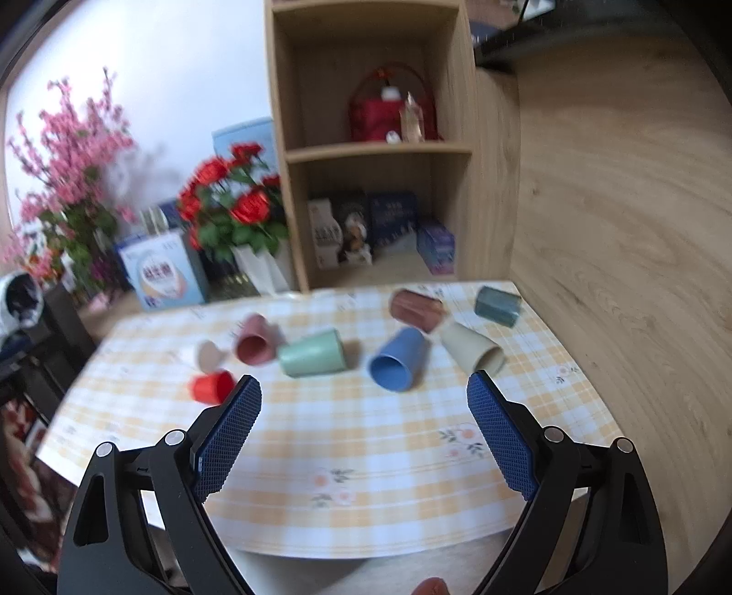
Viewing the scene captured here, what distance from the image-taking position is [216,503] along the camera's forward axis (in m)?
0.273

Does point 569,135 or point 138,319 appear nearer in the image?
point 569,135

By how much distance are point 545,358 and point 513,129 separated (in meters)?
0.508

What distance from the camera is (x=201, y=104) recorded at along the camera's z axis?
0.691 m

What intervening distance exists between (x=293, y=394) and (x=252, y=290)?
480 mm

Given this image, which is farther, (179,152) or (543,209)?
(179,152)

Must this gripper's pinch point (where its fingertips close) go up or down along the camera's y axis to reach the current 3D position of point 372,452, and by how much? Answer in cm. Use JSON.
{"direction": "down", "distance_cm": 16.5}

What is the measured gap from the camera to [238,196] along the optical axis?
1.710 ft

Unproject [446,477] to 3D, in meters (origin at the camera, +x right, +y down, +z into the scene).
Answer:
(0.109, 0.222, 0.302)

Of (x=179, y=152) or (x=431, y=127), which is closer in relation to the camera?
(x=431, y=127)

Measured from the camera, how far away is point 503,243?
65.0 centimetres

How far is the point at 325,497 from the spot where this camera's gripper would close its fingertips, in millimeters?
267

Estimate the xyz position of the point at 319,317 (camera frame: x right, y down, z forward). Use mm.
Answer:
(-94, 31, 630)

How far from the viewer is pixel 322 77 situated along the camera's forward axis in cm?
67.9

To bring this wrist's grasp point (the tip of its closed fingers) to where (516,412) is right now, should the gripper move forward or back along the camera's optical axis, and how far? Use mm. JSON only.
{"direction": "back", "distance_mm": 48}

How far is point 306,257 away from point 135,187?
34.73 inches

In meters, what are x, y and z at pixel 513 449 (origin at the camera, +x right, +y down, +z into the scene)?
(0.048, 0.046, 0.071)

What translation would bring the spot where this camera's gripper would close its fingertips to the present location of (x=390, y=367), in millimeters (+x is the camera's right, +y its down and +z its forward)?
(47, 69, 332)

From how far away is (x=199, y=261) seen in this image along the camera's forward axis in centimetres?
78.8

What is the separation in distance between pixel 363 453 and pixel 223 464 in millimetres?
314

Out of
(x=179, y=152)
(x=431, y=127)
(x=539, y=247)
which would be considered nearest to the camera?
(x=539, y=247)

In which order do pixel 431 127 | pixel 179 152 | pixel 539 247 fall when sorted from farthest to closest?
pixel 179 152 → pixel 431 127 → pixel 539 247

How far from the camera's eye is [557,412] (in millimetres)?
349

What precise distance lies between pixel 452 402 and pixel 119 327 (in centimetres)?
95.9

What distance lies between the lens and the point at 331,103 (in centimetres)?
73.0

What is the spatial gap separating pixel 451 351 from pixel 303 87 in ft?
2.861

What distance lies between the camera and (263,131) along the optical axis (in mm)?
713
